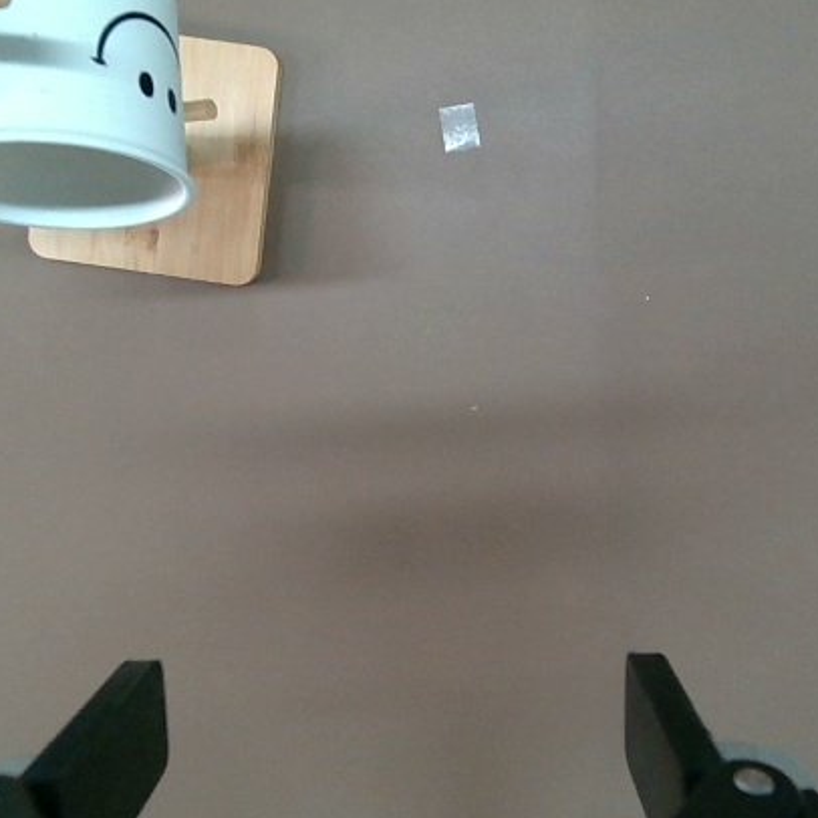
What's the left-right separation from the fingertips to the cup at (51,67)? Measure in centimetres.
11.9 left
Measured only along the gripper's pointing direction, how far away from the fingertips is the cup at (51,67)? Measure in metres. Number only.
0.101
